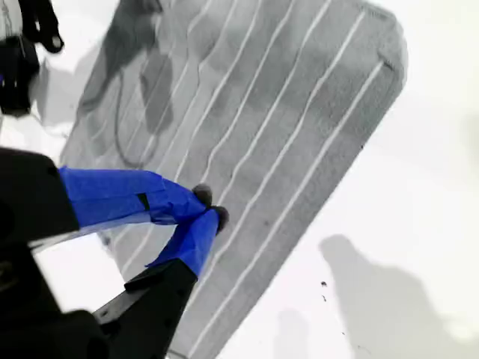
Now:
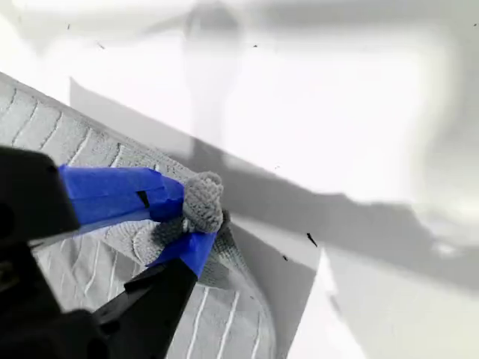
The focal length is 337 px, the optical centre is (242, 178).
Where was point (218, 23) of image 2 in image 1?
out of view
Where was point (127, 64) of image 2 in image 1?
out of view
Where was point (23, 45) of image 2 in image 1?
out of view
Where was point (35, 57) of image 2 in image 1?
out of view
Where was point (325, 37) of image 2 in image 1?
out of view
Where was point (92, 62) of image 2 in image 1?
out of view
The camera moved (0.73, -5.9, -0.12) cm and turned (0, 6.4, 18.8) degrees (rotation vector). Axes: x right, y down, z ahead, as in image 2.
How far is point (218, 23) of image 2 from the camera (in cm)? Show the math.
In image 1: out of view, so can't triangulate
Depth by eye ≈ 17.3 cm
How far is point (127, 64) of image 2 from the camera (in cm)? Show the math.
In image 1: out of view, so can't triangulate
Depth by eye ≈ 19.7 cm
